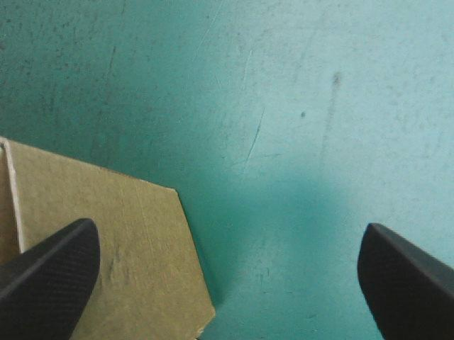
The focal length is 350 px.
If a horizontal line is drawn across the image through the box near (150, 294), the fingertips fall above it.
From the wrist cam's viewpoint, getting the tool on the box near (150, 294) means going down.
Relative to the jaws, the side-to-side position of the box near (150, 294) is 4.0 centimetres left.
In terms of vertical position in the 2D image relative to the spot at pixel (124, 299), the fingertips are further up.
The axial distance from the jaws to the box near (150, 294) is 4.1 centimetres.
